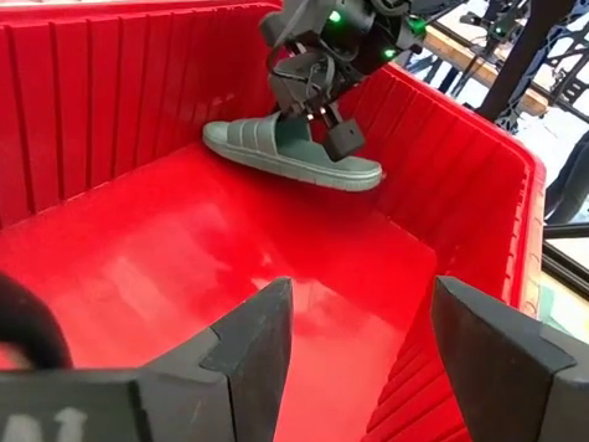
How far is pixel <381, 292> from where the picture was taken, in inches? 20 inches
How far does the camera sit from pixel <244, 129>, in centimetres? 55 centimetres
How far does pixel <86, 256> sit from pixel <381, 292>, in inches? 13 inches
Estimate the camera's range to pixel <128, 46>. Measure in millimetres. 391 millimetres
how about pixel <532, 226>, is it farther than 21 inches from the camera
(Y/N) N
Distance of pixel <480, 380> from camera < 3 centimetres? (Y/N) N
